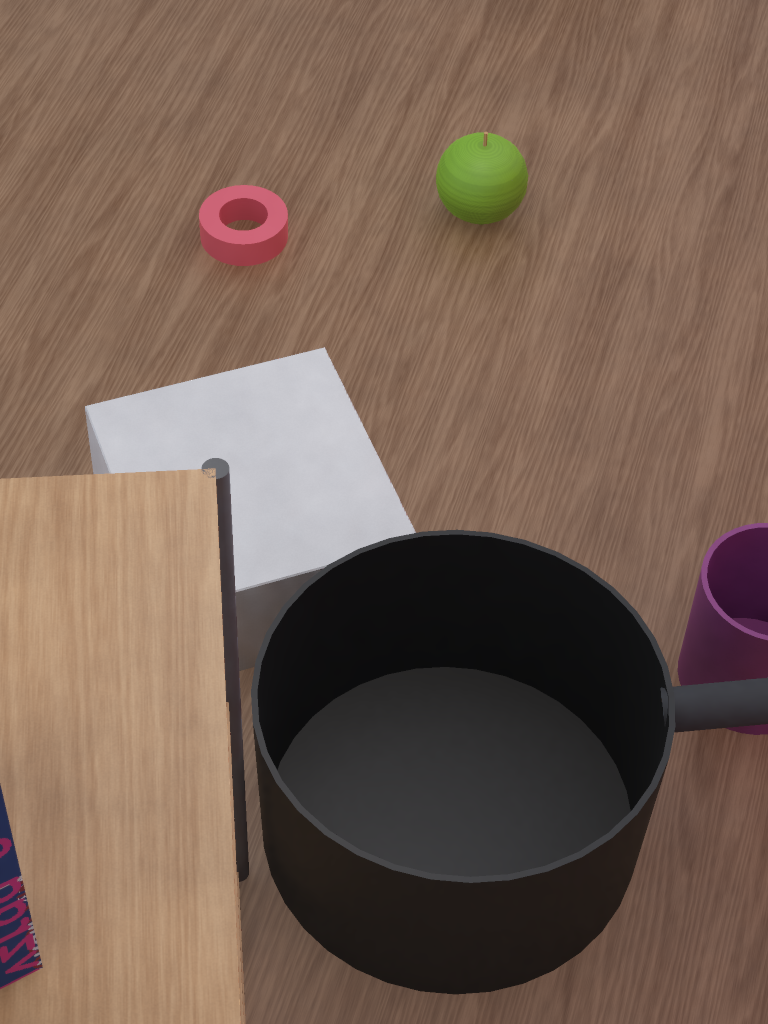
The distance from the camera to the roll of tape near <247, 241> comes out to 1249 millimeters.
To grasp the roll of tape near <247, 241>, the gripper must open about 57 millimeters.
